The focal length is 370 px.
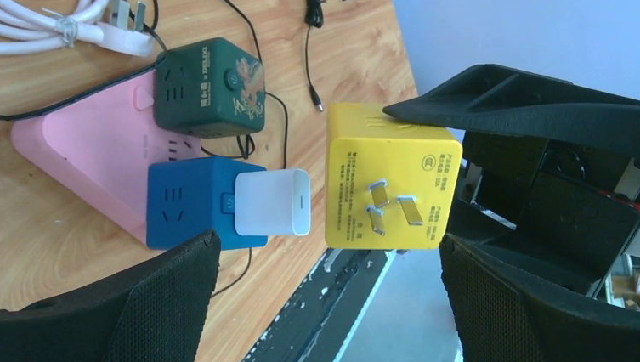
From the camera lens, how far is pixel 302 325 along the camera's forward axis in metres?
0.421

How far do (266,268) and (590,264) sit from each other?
28.4cm

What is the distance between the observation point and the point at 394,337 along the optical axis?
60.0cm

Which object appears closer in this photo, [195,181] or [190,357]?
[190,357]

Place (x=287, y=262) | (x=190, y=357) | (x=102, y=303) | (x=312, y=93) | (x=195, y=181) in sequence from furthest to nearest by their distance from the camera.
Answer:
(x=312, y=93) > (x=287, y=262) > (x=195, y=181) > (x=190, y=357) > (x=102, y=303)

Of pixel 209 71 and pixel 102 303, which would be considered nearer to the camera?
pixel 102 303

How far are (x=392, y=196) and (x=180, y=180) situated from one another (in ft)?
0.461

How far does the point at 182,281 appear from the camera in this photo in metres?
0.110

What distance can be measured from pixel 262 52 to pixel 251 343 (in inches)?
12.01

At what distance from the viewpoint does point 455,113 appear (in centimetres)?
17.1

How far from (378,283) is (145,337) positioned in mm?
507

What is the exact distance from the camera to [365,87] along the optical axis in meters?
0.588

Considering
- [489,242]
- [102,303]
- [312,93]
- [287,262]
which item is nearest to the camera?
[102,303]

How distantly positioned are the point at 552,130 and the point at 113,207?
0.254 metres

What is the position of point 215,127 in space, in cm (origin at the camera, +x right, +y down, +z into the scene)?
(-7.3, -3.7, 25.7)

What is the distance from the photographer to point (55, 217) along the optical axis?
24.0 cm

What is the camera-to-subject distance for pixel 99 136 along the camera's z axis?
22.2cm

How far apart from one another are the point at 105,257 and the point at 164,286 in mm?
198

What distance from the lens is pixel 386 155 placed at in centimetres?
15.9

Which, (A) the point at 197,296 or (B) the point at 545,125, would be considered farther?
(B) the point at 545,125

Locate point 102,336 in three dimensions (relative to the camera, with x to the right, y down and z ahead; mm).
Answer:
(-43, 31, 73)

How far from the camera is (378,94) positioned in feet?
2.032

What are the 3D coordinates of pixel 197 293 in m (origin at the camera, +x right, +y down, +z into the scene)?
(-0.041, 0.038, 0.123)
